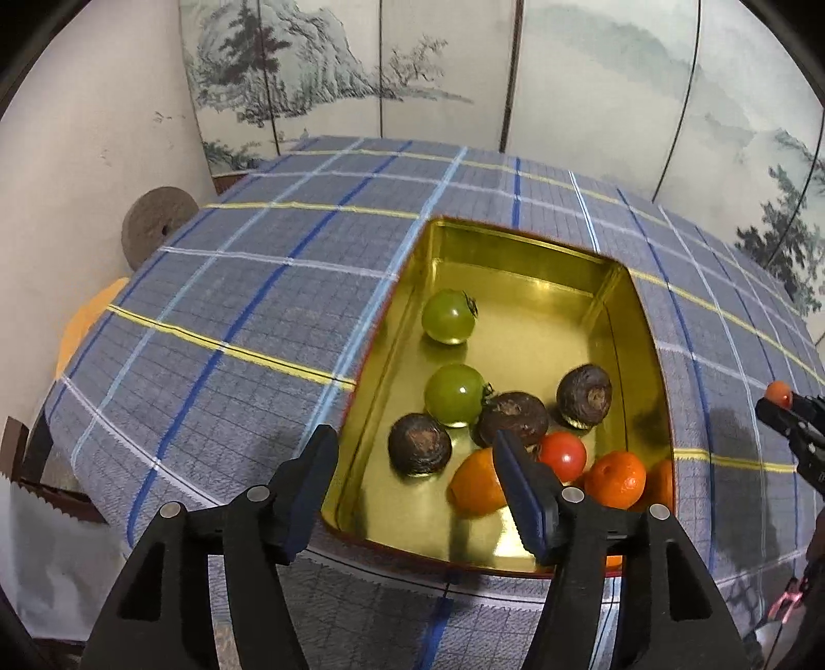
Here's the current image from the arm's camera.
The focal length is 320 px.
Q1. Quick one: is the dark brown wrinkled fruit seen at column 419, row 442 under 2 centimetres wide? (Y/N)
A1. N

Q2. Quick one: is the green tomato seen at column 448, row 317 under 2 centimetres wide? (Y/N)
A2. N

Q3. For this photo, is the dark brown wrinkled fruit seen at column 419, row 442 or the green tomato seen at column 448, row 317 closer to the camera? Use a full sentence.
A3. Looking at the dark brown wrinkled fruit seen at column 419, row 442 and the green tomato seen at column 448, row 317, the camera sits closer to the dark brown wrinkled fruit.

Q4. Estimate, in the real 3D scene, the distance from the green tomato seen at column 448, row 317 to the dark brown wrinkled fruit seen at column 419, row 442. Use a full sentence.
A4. A string stretched from the green tomato seen at column 448, row 317 to the dark brown wrinkled fruit seen at column 419, row 442 would measure 84 millimetres.

